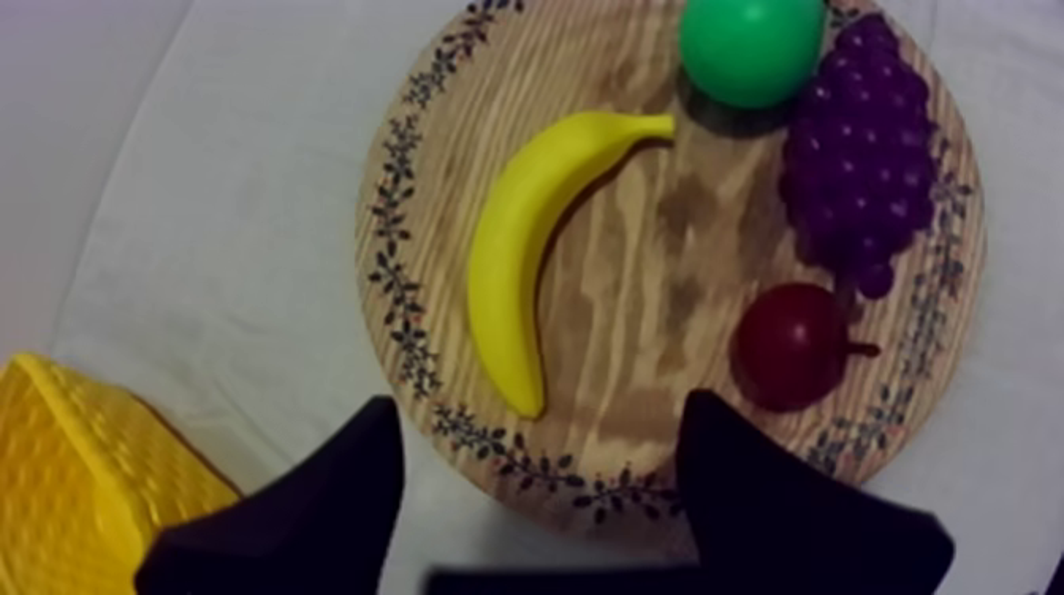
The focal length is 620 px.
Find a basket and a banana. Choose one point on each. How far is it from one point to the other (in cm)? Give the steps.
Basket: pixel (81, 489), depth ~ 36.3 cm
Banana: pixel (523, 261), depth ~ 28.4 cm
Offset in the image plane ~ 38.2 cm
Depth offset = 36.3 - 28.4 = 7.9 cm
Straight-line distance = sqrt(offset in the image plane**2 + depth offset**2) = sqrt(38.2**2 + 7.9**2) = 39.0 cm
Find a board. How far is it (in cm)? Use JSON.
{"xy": [649, 317], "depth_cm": 29.3}
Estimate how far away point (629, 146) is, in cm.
29.5
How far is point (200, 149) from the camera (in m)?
0.407
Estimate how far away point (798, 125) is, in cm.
25.6
